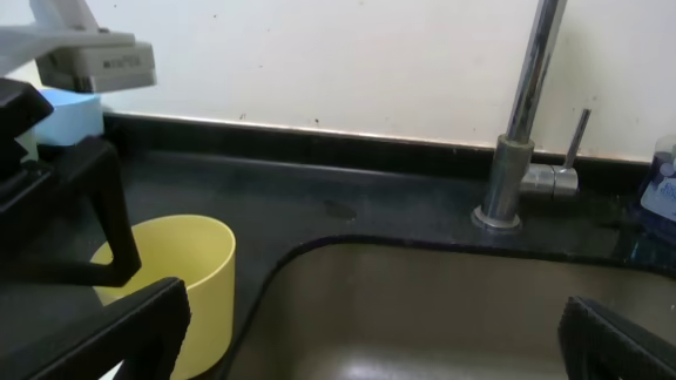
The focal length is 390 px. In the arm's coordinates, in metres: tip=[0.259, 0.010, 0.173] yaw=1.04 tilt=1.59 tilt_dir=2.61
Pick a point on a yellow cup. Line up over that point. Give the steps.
Yellow cup: pixel (209, 310)
Going straight down, the gripper lands: below the image
Error right in the image ≈ -0.092 m
Error up in the image ≈ 0.086 m
Image right, in the arm's axes = (cos(yaw), sin(yaw)) = (cos(1.04), sin(1.04)) = (0.506, 0.862)
Image up, in the arm's axes = (-sin(yaw), cos(yaw)) = (-0.862, 0.506)
Move = error right * image right + error up * image up = -0.092 * (0.506, 0.862) + 0.086 * (-0.862, 0.506) = (-0.121, -0.036) m
New position = tip + move = (0.259, 0.010) + (-0.121, -0.036) = (0.138, -0.026) m
Distance to move = sqrt((-0.121)^2 + (-0.036)^2) = 0.126 m
Already lined up (within 0.02 m)? 0.126 >= 0.02, so no
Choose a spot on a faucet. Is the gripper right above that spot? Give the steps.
Faucet: pixel (528, 112)
Going straight down, the gripper lands: below the image
Error right in the image ≈ 0.146 m
Error up in the image ≈ 0.290 m
Image right, in the arm's axes = (cos(yaw), sin(yaw)) = (cos(1.04), sin(1.04)) = (0.506, 0.862)
Image up, in the arm's axes = (-sin(yaw), cos(yaw)) = (-0.862, 0.506)
Move = error right * image right + error up * image up = 0.146 * (0.506, 0.862) + 0.290 * (-0.862, 0.506) = (-0.176, 0.273) m
New position = tip + move = (0.259, 0.010) + (-0.176, 0.273) = (0.083, 0.283) m
Distance to move = sqrt((-0.176)^2 + 0.273^2) = 0.325 m
Lined up (within 0.02 m)? 0.325 >= 0.02, so no
